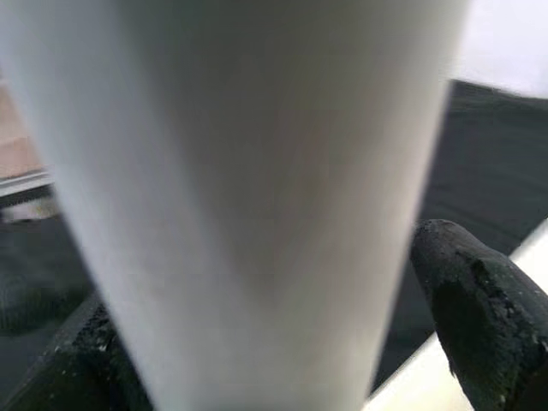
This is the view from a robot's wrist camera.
Tell me the distance from the viewpoint to the point at (437, 240). A rough figure will do. Reply in plain English.
As far as I can tell, the point at (437, 240) is 8cm from the camera.
Tell me how far it is between the point at (426, 287) and the point at (437, 240). A rough figure will do. Reply in plain English.
The vector from the point at (426, 287) to the point at (437, 240) has a length of 1cm.
Guess how far the point at (111, 331) is from the lens. A rough figure will do. Reply in plain English.
Looking through the camera, the point at (111, 331) is about 6cm away.
